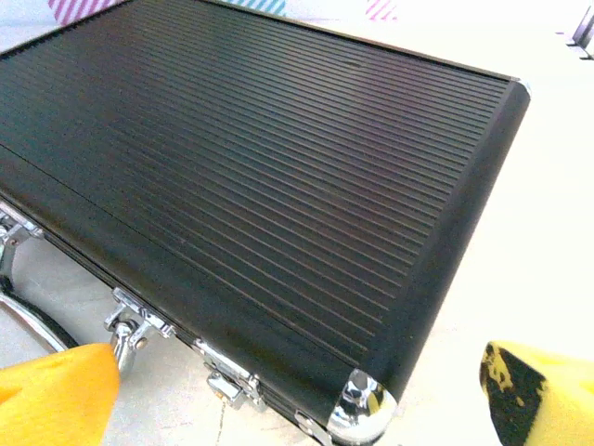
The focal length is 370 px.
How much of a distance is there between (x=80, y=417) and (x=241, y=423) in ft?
0.28

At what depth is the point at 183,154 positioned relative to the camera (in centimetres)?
16.3

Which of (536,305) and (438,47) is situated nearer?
(536,305)

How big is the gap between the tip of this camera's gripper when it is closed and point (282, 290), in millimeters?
32

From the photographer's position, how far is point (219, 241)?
0.13 meters

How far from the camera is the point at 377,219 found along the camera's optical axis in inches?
5.50

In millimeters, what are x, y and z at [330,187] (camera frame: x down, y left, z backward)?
(-15, -16, -150)

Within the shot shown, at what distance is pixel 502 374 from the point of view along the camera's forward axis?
85 millimetres

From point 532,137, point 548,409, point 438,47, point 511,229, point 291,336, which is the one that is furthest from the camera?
point 438,47

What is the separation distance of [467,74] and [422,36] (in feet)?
0.69

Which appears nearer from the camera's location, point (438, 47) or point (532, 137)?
point (532, 137)

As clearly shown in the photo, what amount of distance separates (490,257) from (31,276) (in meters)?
0.25

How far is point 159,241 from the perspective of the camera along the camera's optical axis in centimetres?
13.5

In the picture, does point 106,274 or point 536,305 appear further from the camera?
point 536,305

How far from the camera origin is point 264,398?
0.13 meters

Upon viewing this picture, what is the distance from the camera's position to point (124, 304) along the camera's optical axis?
150mm

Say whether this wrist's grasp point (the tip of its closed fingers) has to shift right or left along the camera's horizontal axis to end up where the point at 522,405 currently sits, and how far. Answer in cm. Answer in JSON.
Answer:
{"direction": "right", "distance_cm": 4.8}

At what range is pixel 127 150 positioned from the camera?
16.4 centimetres

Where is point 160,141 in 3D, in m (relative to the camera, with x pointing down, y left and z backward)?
(-0.038, 0.061, -0.168)

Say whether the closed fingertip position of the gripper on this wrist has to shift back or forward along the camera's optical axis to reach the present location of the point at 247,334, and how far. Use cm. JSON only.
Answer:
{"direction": "forward", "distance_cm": 2.3}

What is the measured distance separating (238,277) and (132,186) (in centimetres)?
6.4

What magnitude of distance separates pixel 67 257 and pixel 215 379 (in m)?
0.13

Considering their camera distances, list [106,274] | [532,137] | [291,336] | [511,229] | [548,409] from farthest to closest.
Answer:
[532,137] → [511,229] → [106,274] → [291,336] → [548,409]

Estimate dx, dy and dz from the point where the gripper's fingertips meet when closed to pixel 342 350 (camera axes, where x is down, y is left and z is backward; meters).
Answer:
(0.003, -0.013, -0.016)

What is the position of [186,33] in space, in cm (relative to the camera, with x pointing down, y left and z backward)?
(-12.5, 7.0, -23.8)

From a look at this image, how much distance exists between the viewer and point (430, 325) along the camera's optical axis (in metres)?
0.12

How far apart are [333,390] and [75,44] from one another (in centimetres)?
25.7
